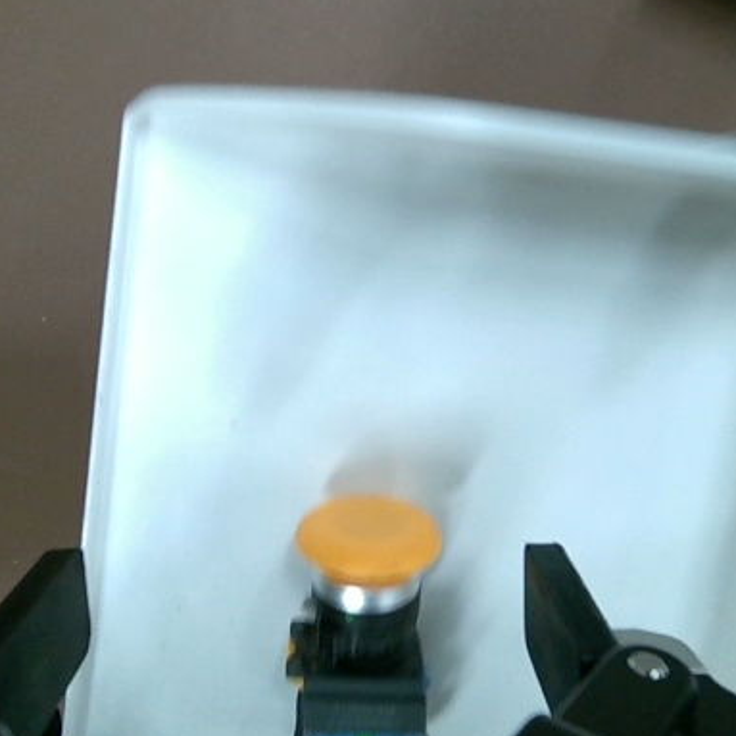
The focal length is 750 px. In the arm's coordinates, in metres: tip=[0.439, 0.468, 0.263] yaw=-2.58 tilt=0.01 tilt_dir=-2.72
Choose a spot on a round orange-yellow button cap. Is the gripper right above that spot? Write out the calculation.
Round orange-yellow button cap: pixel (369, 537)
Spot straight below the gripper: (314, 459)
Error right in the picture ≈ 0.015 m
Error up in the picture ≈ -0.017 m
Picture right, in the arm's axes = (cos(yaw), sin(yaw)) = (cos(-2.58), sin(-2.58)) = (-0.846, -0.533)
Picture up, in the arm's axes = (-sin(yaw), cos(yaw)) = (0.533, -0.846)
Move = error right × picture right + error up × picture up = 0.015 × (-0.846, -0.533) + (-0.017) × (0.533, -0.846) = (-0.022, 0.006) m
Goal = tip + move = (0.439, 0.468) + (-0.022, 0.006) = (0.417, 0.474) m
Distance to move = √((-0.022)² + 0.006²) = 0.023 m
Lined up (within 0.02 m)? 0.023 ≥ 0.02, so no
